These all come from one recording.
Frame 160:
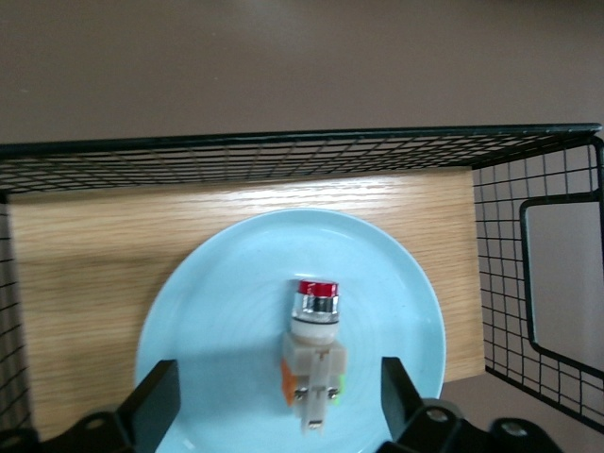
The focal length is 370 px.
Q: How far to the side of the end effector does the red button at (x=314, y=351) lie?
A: 16 mm to the right
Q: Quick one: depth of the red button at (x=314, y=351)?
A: 204 mm
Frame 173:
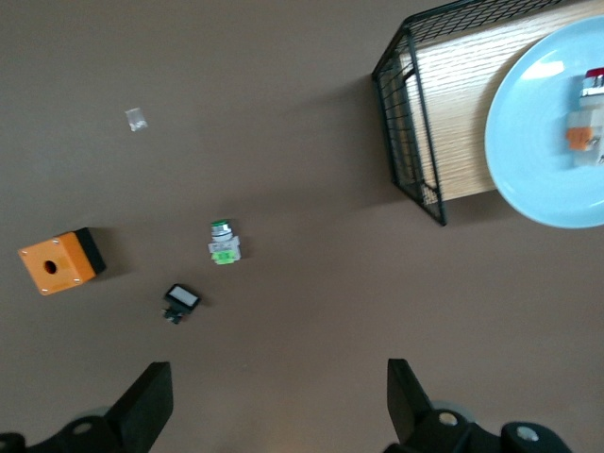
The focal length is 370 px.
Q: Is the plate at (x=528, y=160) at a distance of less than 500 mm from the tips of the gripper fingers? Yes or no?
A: Yes
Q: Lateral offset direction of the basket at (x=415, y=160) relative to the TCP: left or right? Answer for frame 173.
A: Right
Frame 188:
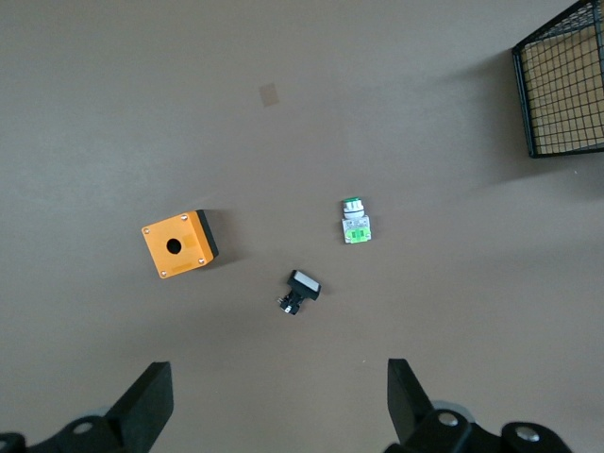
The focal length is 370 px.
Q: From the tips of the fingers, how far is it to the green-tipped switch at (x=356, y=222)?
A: 375 mm
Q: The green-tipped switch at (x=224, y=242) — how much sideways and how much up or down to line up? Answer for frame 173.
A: 111 mm to the left; 11 mm up
